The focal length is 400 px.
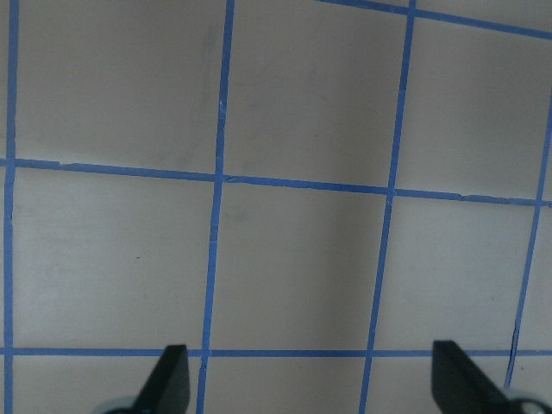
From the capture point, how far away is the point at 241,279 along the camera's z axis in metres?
0.535

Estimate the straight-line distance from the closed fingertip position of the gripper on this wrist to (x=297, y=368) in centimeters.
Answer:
43.9

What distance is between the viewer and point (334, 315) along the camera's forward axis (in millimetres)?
563

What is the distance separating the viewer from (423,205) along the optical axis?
562 mm

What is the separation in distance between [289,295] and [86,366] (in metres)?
0.279

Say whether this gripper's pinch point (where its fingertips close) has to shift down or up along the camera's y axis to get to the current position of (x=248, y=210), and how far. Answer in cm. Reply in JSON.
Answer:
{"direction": "up", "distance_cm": 5.3}

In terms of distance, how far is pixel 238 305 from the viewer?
53.9 centimetres

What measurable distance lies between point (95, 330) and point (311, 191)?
1.090 feet

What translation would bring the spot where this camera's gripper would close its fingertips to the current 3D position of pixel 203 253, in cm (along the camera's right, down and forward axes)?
(-10.9, 0.2, 36.2)

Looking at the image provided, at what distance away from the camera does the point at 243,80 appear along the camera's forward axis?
501mm

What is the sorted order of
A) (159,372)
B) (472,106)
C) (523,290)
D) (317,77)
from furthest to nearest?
(523,290) → (472,106) → (317,77) → (159,372)

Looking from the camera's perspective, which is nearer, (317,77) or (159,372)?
(159,372)

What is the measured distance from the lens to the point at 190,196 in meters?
0.510

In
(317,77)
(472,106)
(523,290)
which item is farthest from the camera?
(523,290)

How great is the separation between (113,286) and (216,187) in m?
0.181

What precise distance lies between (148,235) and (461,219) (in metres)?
0.432

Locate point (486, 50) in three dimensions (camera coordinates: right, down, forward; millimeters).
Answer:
(284, -214, 546)

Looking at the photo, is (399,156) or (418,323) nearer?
(399,156)

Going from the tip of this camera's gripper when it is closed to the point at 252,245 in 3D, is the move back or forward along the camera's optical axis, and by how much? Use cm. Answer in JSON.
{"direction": "forward", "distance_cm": 37.1}

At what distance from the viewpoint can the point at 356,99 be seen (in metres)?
0.527

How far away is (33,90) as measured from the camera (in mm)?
465

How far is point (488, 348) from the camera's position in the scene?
0.609m

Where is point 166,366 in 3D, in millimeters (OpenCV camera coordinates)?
(-36, 51, 128)

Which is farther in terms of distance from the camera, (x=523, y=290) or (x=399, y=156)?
(x=523, y=290)

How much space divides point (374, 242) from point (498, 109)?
0.836 ft

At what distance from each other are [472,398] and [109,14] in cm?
51.6

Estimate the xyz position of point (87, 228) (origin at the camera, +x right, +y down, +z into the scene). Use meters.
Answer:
(-0.235, 0.027, 0.496)
